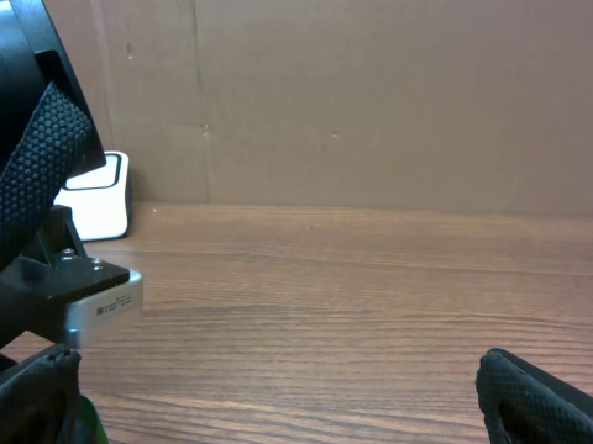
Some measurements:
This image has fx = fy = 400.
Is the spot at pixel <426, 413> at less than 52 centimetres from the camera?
yep
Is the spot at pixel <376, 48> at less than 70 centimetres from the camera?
yep
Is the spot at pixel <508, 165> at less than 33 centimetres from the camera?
nope
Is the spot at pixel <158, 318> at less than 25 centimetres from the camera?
nope
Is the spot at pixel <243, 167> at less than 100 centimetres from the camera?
yep
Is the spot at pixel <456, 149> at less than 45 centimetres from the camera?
nope
